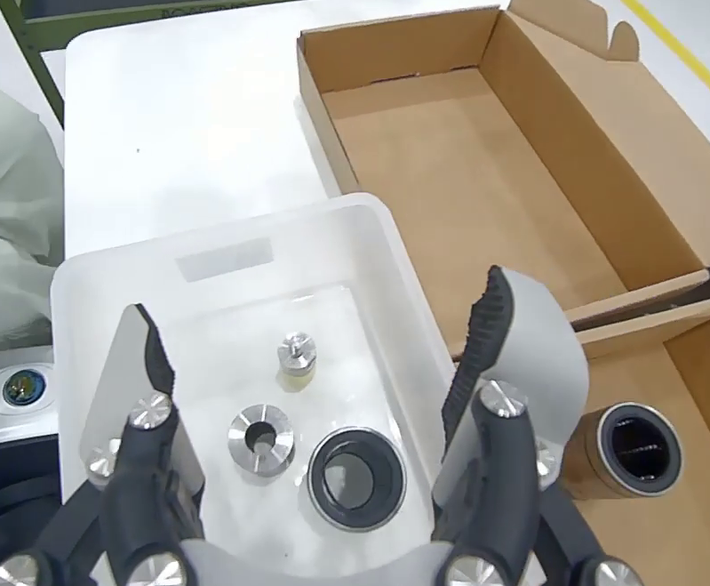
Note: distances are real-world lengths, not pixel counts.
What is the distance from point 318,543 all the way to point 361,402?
9.5 centimetres

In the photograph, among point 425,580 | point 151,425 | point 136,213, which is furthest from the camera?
point 136,213

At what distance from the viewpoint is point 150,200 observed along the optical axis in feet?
1.215

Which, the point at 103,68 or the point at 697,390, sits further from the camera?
the point at 103,68

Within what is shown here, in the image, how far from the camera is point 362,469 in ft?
0.779

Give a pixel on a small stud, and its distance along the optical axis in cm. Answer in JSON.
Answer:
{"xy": [296, 358], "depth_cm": 27.0}

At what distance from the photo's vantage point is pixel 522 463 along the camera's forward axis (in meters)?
0.076

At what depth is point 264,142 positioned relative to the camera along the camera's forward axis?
41.1 cm

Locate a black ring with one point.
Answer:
[355,477]

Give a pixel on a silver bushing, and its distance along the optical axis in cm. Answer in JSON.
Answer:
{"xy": [260, 442], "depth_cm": 25.2}

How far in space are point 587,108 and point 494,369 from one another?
36.4 centimetres

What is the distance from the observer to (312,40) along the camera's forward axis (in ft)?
1.265

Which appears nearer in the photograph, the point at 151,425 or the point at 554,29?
the point at 151,425

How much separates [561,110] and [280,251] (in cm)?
29.4

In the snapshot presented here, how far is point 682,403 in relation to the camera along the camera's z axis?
321 mm

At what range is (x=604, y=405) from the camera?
31.6 centimetres

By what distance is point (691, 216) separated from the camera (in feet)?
1.072

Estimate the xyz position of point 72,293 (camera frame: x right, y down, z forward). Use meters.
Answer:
(-0.155, 0.000, 0.224)

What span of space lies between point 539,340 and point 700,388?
0.318 meters

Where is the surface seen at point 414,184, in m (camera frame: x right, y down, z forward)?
(0.054, -0.101, 0.396)
